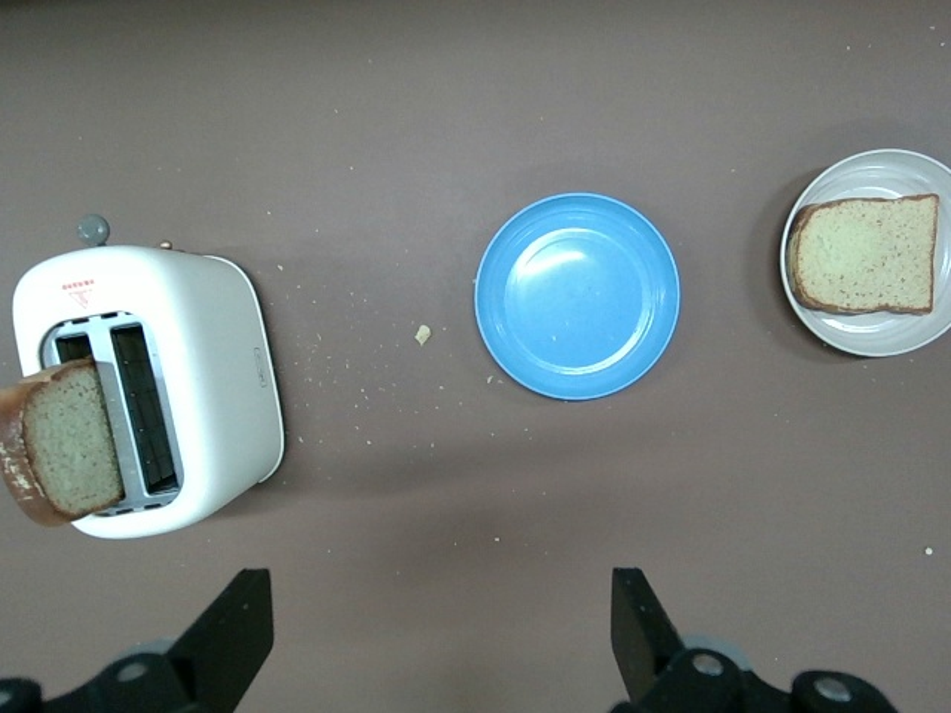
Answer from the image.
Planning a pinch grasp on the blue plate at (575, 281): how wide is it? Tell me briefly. Somewhere near 19.7 cm.
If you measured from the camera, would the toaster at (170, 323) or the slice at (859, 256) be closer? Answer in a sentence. That would be the toaster.
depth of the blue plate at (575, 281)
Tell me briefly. Around 57.0 cm.
